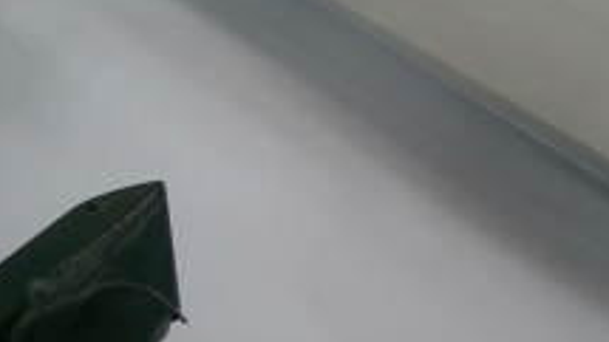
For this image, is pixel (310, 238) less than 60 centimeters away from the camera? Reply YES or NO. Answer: YES
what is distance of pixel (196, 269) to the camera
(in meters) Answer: Roughly 0.240 meters from the viewpoint.
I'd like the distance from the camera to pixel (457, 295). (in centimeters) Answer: Its depth is about 21.1 centimeters.
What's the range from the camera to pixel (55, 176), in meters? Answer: It's about 0.282 meters away.
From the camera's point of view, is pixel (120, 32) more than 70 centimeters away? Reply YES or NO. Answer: NO
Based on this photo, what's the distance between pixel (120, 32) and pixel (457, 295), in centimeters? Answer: The distance is about 22.2 centimeters.
